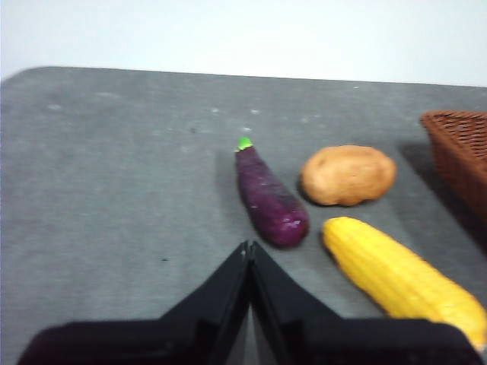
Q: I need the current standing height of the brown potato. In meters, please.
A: 0.054
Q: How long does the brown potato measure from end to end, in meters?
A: 0.093
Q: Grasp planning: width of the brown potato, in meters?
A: 0.060
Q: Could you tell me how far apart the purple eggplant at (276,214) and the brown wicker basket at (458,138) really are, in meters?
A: 0.301
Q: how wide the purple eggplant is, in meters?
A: 0.040
